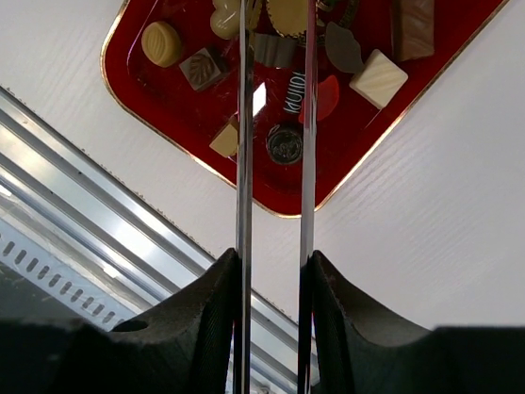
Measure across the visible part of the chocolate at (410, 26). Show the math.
Real span ~ 2.3 cm
Edges: (392, 26), (434, 26)
Span in the image = 434 - 392 = 42 px
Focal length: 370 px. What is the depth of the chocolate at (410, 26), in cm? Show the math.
Distance from the camera = focal length * real span / span in the image = 370 * 2.3 / 42 = 20.3 cm
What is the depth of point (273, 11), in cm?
20.3
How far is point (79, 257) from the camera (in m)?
0.301
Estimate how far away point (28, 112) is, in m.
0.255
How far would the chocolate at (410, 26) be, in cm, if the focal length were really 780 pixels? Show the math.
Distance from the camera = focal length * real span / span in the image = 780 * 2.3 / 42 = 42.7 cm
